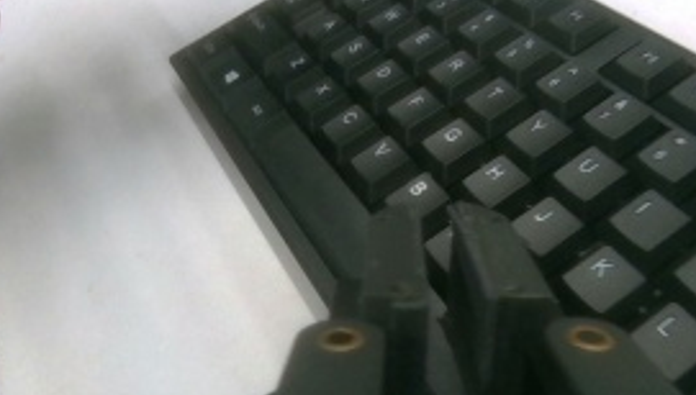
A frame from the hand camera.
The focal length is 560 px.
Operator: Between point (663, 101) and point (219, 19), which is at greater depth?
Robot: point (219, 19)
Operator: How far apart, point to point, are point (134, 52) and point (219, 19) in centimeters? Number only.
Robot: 4.2
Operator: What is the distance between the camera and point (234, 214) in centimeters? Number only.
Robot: 19.1
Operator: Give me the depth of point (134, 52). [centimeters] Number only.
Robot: 26.8
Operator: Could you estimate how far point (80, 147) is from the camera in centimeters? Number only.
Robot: 23.4
